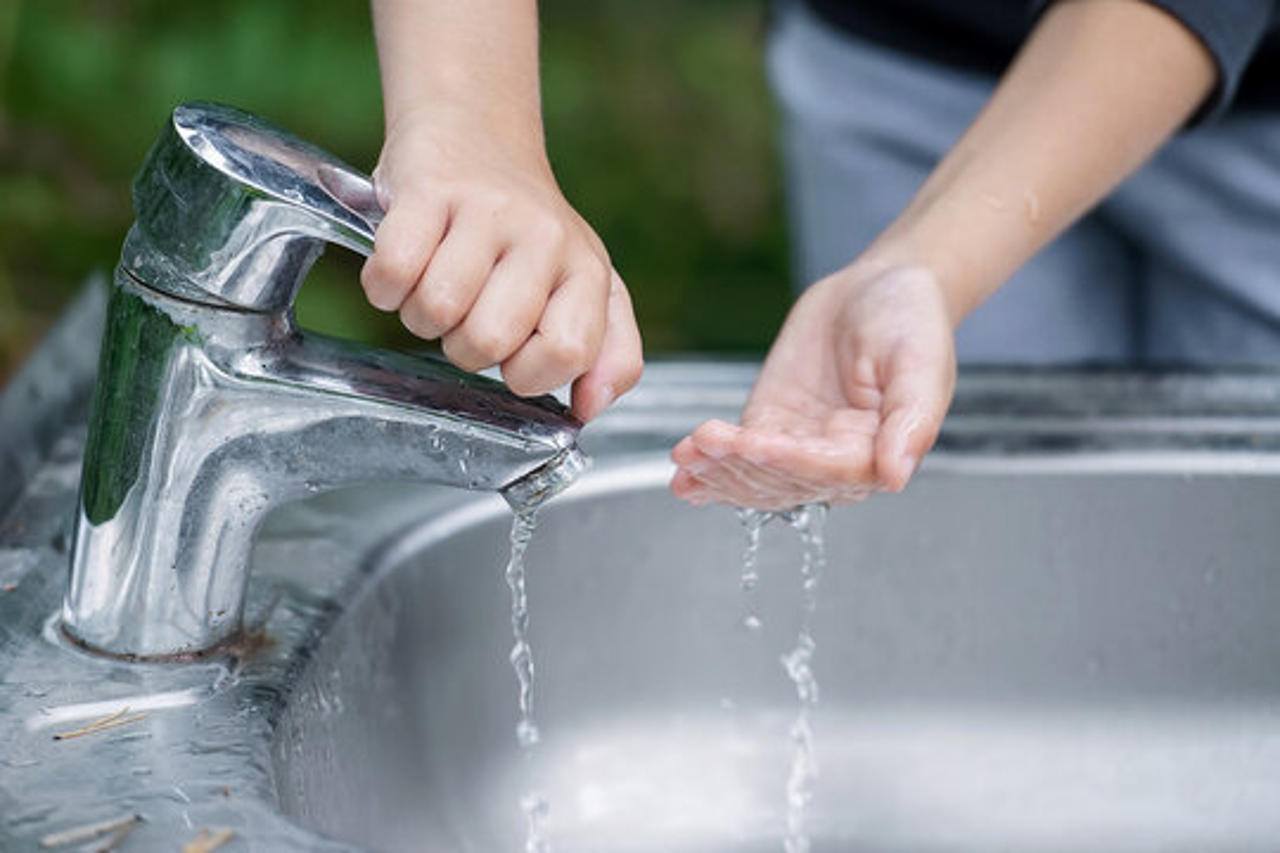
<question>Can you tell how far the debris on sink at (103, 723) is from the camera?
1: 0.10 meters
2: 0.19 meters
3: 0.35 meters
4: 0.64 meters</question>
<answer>4</answer>
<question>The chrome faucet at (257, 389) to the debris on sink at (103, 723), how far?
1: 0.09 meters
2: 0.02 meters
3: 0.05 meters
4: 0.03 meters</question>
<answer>1</answer>
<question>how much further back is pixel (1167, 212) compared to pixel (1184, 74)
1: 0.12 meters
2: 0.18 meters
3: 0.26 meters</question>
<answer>1</answer>
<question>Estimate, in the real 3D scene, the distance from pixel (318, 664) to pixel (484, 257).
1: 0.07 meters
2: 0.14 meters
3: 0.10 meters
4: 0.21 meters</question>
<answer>2</answer>
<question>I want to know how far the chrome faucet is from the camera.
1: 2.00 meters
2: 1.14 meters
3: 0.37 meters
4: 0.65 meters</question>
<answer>4</answer>
